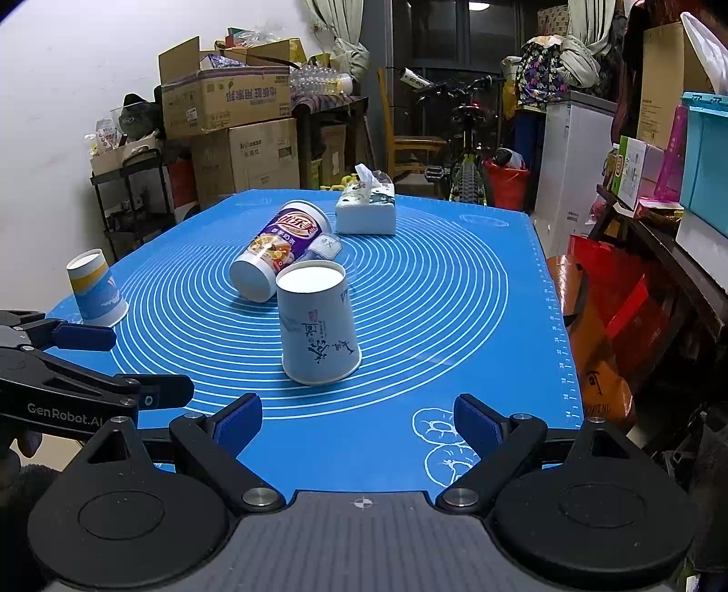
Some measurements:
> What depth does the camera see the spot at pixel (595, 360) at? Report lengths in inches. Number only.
22.6
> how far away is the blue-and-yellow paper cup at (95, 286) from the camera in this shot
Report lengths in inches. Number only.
11.2
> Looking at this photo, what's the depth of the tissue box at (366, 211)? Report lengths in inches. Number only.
18.6
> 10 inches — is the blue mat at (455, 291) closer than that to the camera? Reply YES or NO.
NO
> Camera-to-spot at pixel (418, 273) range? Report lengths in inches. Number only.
15.6
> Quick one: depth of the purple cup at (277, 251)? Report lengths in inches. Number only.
13.3
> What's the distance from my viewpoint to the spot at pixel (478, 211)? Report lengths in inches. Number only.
23.8
